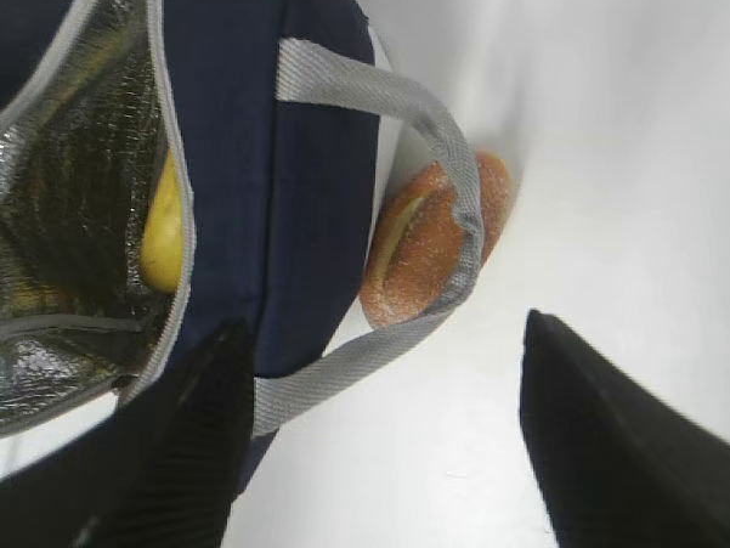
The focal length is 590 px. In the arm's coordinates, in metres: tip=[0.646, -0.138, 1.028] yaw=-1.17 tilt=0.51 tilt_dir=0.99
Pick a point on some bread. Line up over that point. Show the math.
Bread: pixel (417, 243)
Spot straight below the gripper: (496, 275)
Error right in the image ≈ -0.032 m
Error up in the image ≈ 0.020 m
Image right, in the arm's axes = (cos(yaw), sin(yaw)) = (cos(-1.17), sin(-1.17)) = (0.390, -0.921)
Image up, in the arm's axes = (-sin(yaw), cos(yaw)) = (0.921, 0.390)
Move = error right × image right + error up × image up = -0.032 × (0.390, -0.921) + 0.020 × (0.921, 0.390) = (0.006, 0.037) m
New position = tip + move = (0.646, -0.138) + (0.006, 0.037) = (0.652, -0.101) m
Distance to move = √(0.006² + 0.037²) = 0.037 m
Already lined up (within 0.02 m)? 0.037 ≥ 0.02, so no
